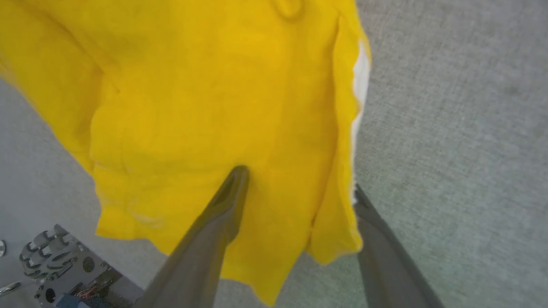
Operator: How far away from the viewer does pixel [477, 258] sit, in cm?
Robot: 9.1 cm
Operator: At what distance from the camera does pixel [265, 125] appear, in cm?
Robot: 10.7 cm
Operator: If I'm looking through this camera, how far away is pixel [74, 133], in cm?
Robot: 13.1 cm
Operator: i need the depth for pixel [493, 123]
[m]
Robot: 0.087 m
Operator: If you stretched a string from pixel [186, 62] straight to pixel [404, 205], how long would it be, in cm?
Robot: 11.6 cm
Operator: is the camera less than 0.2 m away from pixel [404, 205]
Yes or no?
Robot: yes
